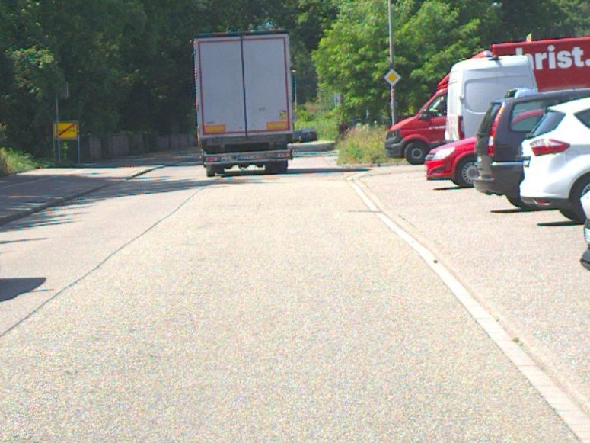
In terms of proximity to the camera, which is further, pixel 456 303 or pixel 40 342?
pixel 456 303

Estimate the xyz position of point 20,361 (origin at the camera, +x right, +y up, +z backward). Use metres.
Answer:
(-1.76, -0.89, -16.74)

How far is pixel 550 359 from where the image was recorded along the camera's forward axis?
665 inches

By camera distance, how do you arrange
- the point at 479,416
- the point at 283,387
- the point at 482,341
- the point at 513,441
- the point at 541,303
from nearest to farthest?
the point at 513,441, the point at 479,416, the point at 283,387, the point at 482,341, the point at 541,303

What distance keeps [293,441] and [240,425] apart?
0.75 m

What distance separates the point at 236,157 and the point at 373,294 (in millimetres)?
47061

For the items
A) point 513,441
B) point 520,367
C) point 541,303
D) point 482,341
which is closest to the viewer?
point 513,441

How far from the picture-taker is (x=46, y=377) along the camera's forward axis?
619 inches

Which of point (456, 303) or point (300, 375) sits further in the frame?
point (456, 303)

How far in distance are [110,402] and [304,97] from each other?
54820 mm

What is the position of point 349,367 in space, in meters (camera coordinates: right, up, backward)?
(0.34, -0.90, -16.28)

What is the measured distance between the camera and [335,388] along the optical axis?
49.5 ft

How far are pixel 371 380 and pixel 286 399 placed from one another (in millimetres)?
1224

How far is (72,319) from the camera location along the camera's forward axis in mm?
20086

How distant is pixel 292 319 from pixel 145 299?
8.90 ft

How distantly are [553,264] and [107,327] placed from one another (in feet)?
23.7

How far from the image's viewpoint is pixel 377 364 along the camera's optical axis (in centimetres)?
1648

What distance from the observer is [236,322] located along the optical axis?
19545 mm

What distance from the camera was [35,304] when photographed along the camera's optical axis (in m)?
22.1

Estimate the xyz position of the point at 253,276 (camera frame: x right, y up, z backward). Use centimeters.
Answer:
(-39, -52, -2501)

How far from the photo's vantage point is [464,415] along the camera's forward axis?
544 inches

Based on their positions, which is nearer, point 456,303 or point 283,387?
point 283,387

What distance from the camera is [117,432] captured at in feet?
42.4
